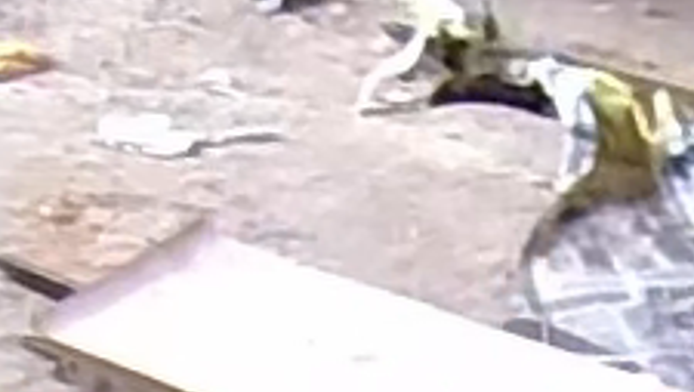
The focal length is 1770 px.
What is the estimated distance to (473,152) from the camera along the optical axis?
4.057ft

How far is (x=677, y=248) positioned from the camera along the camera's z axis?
1.140 metres

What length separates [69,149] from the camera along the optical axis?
1.219 metres

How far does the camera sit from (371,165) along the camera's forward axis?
3.981 ft

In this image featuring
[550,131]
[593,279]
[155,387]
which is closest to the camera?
[155,387]

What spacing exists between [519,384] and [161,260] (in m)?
0.237

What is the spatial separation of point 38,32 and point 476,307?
1.720 ft

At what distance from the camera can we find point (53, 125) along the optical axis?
1245mm

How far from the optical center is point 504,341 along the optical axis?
1043mm

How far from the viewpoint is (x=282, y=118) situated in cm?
127.4

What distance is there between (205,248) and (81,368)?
0.127 meters

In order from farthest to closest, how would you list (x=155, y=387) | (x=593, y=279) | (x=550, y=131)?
1. (x=550, y=131)
2. (x=593, y=279)
3. (x=155, y=387)

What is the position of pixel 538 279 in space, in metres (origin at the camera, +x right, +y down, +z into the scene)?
(0.118, 0.052, 1.111)

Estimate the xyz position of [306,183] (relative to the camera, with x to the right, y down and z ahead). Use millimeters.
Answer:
(-27, -8, 1195)

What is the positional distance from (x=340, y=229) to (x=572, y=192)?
0.154m

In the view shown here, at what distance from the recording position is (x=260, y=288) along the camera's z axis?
1058mm

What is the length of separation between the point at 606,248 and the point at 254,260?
0.225 m

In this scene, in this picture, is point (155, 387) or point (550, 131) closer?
point (155, 387)

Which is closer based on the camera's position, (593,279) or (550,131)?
(593,279)

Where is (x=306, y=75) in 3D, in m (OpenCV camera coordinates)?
(-0.031, -0.094, 1.387)

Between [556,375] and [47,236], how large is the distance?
337mm

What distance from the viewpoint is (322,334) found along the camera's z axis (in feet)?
3.345

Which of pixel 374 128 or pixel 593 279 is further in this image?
pixel 374 128
